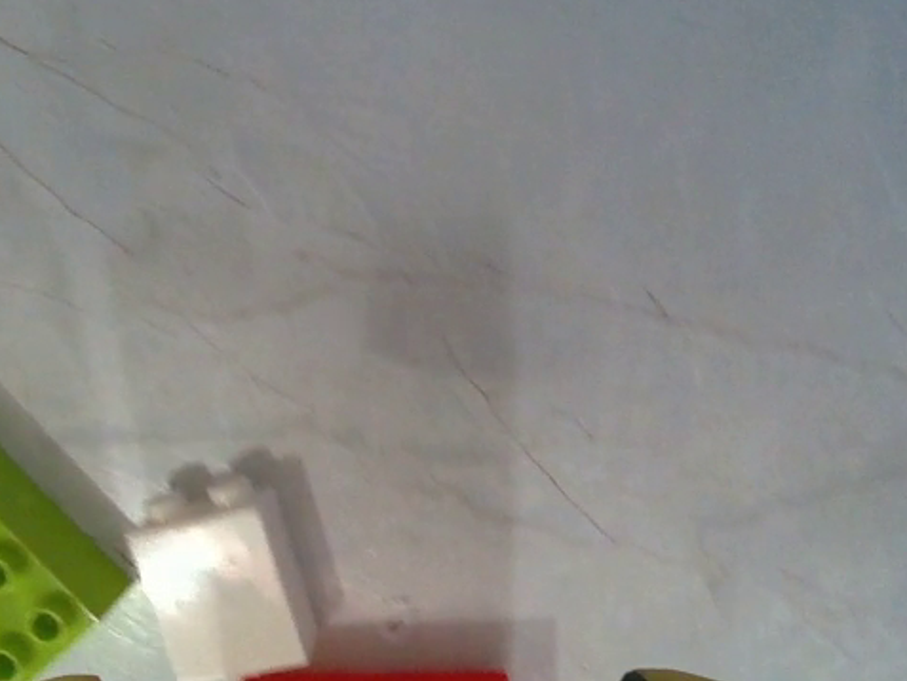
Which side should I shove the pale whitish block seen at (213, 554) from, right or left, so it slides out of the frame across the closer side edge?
Right.
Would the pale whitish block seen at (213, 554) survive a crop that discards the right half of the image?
Yes.
